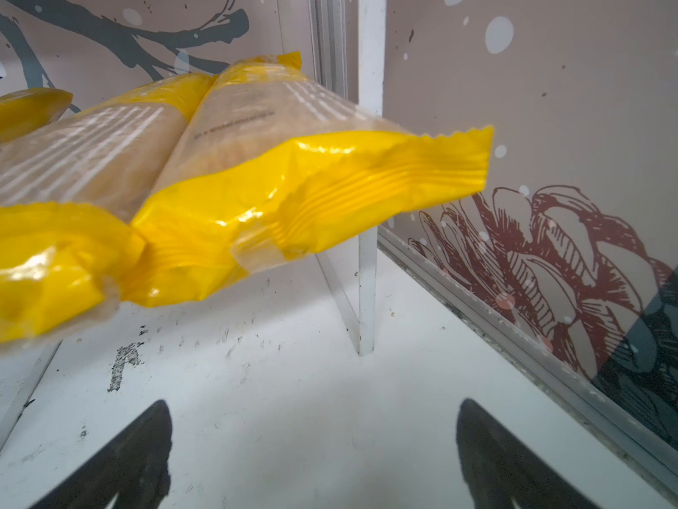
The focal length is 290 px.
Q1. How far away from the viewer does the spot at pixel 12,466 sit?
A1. The spot at pixel 12,466 has a depth from the camera of 18.1 cm.

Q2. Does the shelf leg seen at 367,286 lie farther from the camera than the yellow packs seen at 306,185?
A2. yep

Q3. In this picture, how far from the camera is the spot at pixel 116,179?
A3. From the look of it, the spot at pixel 116,179 is 7.2 cm from the camera.

